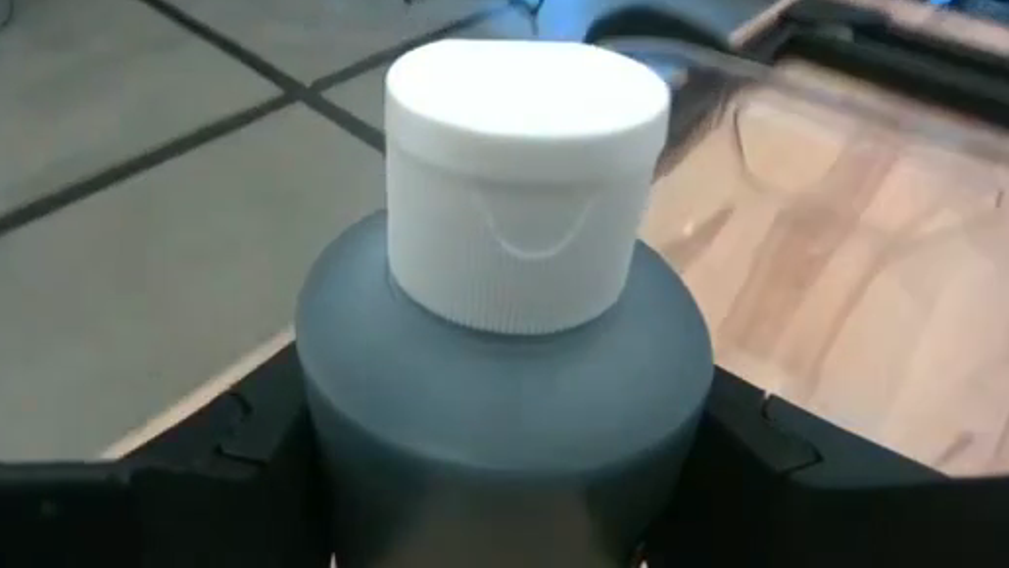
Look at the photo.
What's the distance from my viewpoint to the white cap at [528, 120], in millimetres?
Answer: 59 millimetres
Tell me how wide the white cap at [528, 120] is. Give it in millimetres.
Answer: 27 millimetres
